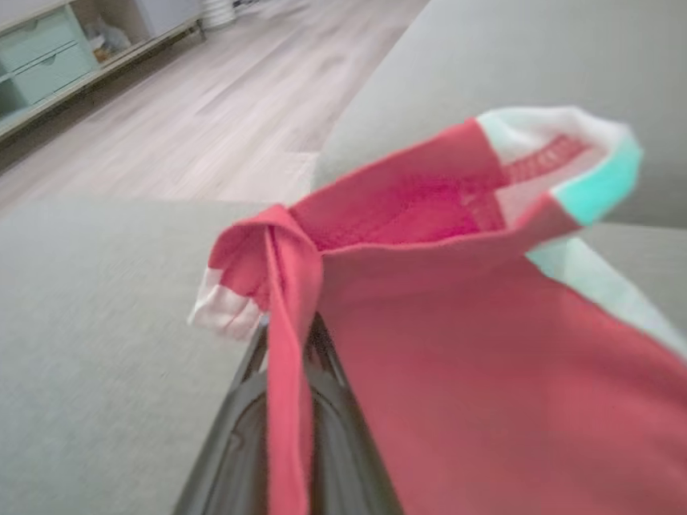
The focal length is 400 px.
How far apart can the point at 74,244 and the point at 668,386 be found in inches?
17.38

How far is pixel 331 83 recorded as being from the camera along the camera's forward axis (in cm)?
164.6

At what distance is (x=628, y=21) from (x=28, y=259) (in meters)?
0.773

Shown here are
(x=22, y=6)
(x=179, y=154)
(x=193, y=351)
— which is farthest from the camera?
(x=22, y=6)

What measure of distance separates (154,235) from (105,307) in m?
0.095

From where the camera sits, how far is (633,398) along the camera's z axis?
161 mm

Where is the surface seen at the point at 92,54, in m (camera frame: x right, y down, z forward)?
(-1.292, -1.059, 1.938)

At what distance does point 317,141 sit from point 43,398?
3.881ft

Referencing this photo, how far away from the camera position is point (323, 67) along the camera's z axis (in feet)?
5.934

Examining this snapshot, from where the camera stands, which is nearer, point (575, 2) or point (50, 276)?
point (50, 276)

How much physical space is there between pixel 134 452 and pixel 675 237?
1.141ft

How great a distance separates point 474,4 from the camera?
75.3 cm

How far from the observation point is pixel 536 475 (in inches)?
5.74

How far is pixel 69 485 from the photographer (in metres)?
0.175

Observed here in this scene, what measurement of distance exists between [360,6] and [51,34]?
1727 millimetres

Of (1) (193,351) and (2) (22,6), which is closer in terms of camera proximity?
(1) (193,351)

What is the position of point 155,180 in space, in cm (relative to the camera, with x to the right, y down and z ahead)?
(-64.5, -26.7, 130.1)

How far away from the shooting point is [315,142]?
1.296 m

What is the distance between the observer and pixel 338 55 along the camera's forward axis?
74.93 inches

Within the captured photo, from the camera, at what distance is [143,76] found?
2.342 metres

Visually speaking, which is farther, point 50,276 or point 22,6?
point 22,6

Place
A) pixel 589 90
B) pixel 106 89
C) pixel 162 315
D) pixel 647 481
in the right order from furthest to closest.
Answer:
pixel 106 89
pixel 589 90
pixel 162 315
pixel 647 481

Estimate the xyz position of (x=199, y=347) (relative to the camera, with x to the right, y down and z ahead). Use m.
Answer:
(-0.089, 0.056, 0.233)
